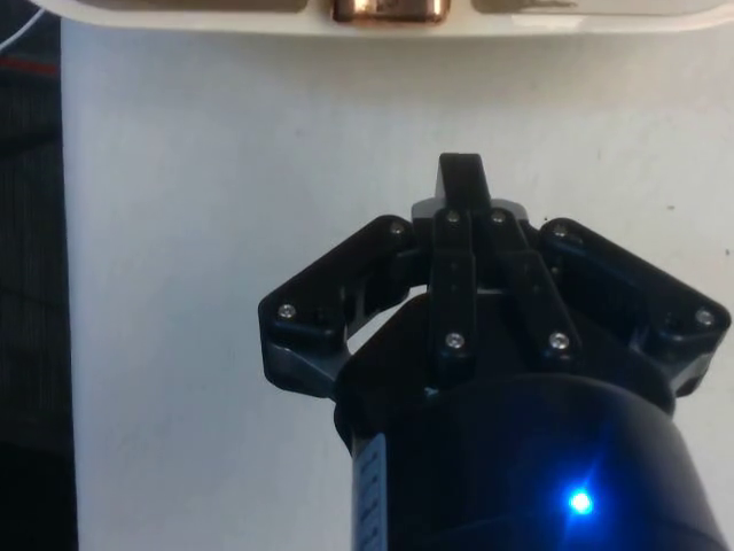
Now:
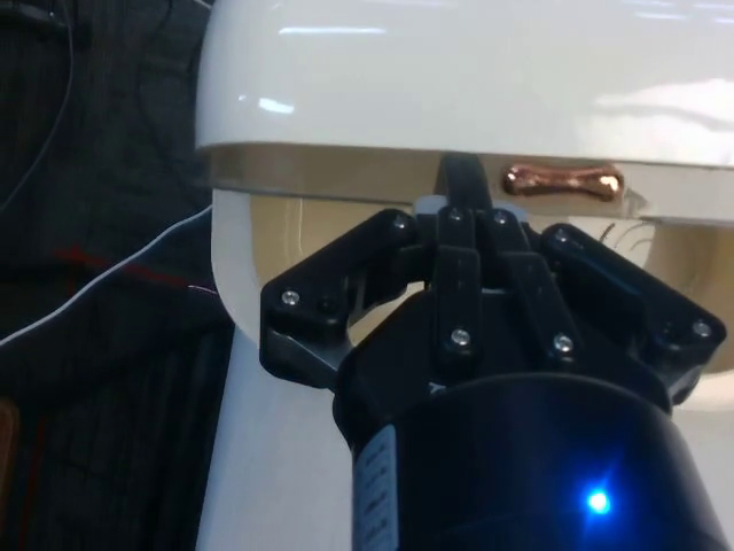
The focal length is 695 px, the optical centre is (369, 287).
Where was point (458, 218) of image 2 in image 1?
moved
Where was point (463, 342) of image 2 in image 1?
moved
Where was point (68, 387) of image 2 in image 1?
out of view
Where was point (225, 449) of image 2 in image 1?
[77, 202]
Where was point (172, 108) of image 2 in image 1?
out of view
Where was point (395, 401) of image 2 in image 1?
moved
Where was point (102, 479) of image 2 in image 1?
[40, 304]
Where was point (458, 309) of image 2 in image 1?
moved
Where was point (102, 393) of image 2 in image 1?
[20, 212]
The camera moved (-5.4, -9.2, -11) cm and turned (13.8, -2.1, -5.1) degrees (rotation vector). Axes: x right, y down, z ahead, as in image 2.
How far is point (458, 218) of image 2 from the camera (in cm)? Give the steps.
In image 1: it moved, so can't triangulate
Depth ≈ 18.5 cm
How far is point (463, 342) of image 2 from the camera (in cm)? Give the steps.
In image 1: it moved, so can't triangulate
Depth ≈ 14.1 cm
